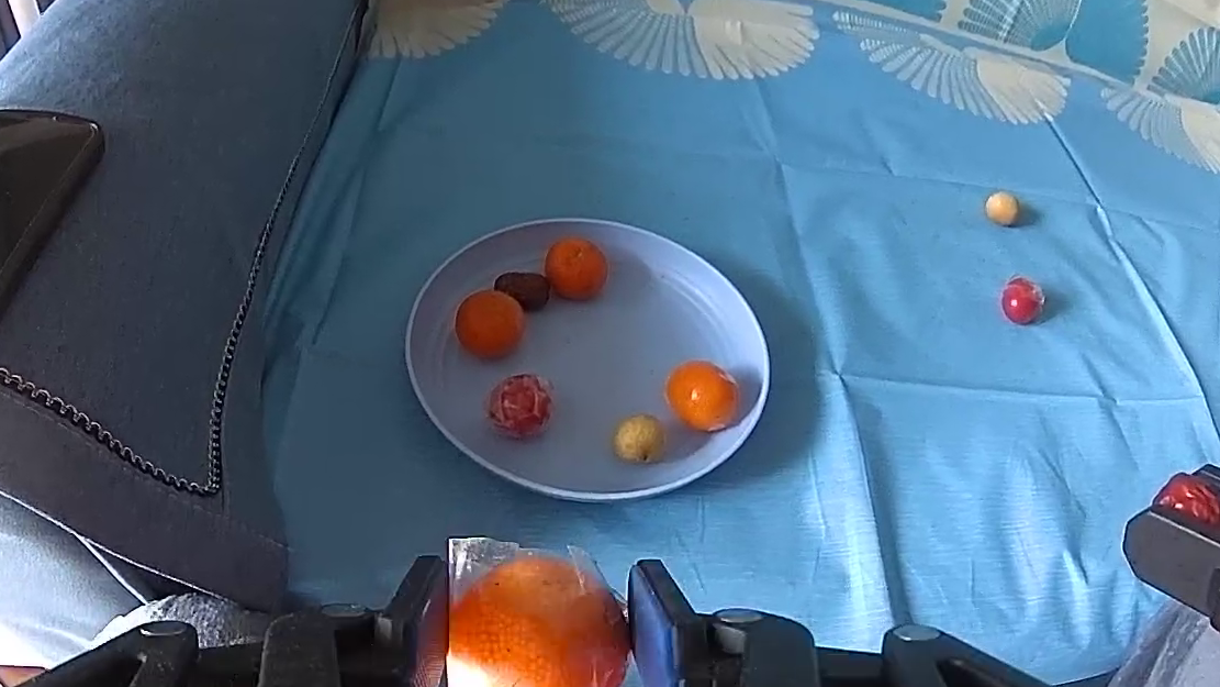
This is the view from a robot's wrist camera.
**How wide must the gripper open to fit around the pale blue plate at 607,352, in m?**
approximately 0.198 m

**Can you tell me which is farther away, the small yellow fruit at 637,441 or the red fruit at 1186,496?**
the small yellow fruit

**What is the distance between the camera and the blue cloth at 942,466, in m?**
approximately 0.433 m

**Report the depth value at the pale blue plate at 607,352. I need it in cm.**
approximately 46.7 cm

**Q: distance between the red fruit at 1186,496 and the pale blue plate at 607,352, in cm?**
approximately 34.7 cm

